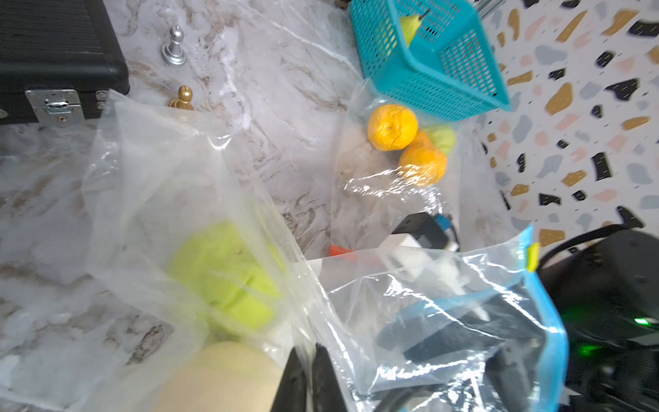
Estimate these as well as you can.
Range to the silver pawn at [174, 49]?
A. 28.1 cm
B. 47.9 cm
A.
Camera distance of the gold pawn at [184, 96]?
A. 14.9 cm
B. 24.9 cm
B.
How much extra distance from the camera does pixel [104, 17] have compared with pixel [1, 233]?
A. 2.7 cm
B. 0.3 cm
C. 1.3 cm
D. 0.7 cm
A.
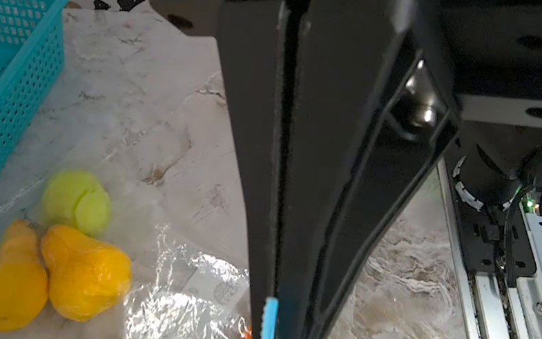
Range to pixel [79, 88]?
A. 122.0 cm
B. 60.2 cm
B.
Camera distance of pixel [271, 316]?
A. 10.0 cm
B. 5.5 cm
A.
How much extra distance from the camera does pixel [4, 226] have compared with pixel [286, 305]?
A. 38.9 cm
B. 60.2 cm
A.
